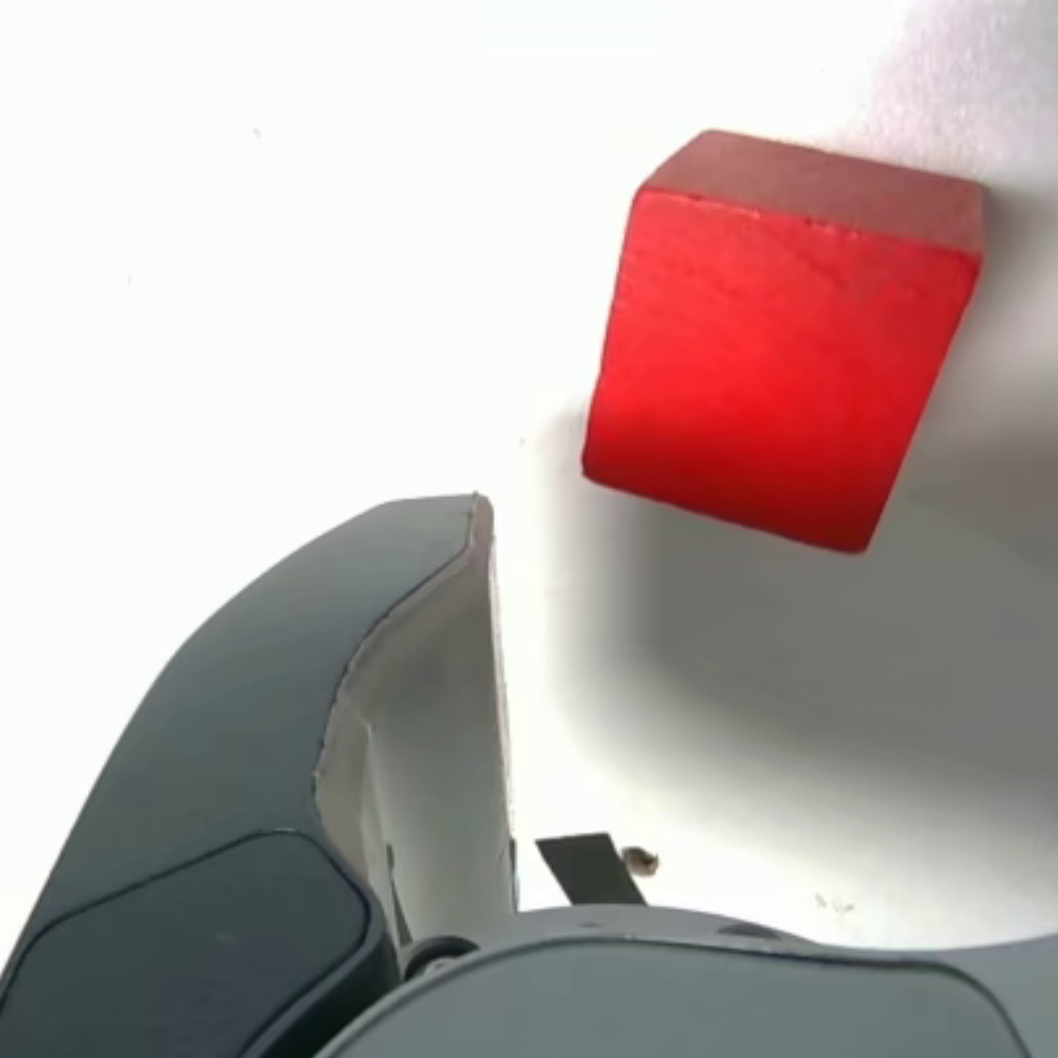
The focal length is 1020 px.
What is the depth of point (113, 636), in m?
0.264
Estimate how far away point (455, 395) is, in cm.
18.9
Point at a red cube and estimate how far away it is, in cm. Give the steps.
Pixel: (785, 335)
Endpoints: (612, 307), (940, 373)
Apparent size = sqrt((940 - 612)**2 + (373 - 307)**2) = 335 px
Actual size ~ 3.9 cm
Distance = focal length * actual size / apparent size = 1020 * 3.9 / 335 = 11.9 cm
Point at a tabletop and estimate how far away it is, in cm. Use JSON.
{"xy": [48, 312], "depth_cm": 21.3}
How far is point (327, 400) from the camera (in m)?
0.200
